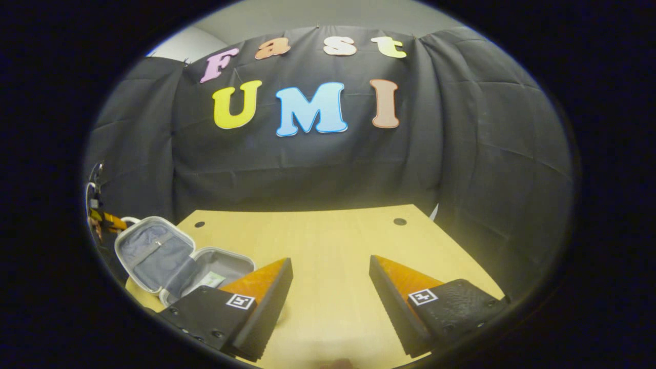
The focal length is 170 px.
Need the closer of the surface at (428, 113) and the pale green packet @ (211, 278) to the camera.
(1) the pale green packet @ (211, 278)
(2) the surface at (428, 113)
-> (1)
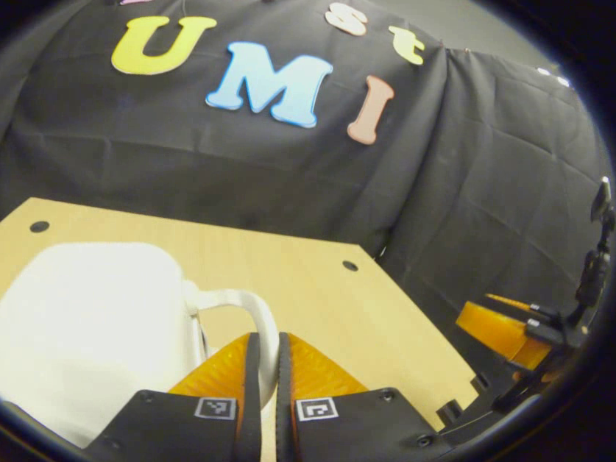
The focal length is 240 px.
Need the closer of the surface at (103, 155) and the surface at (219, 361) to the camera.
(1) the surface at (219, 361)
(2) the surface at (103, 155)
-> (1)
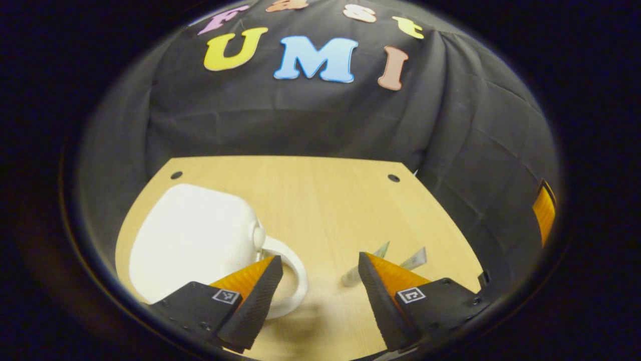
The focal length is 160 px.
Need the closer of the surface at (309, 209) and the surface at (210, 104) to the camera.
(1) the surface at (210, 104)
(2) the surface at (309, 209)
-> (2)
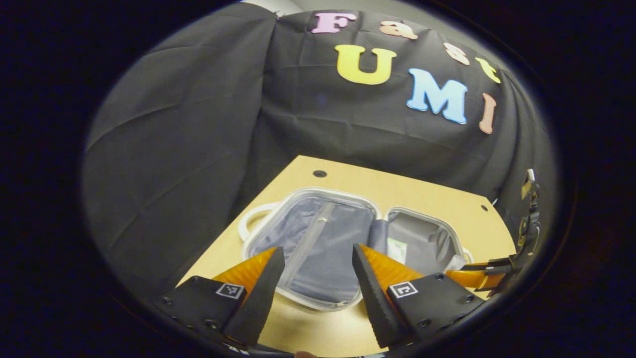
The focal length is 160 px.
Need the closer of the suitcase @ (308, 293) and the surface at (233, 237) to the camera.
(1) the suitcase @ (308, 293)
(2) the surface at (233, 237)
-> (1)
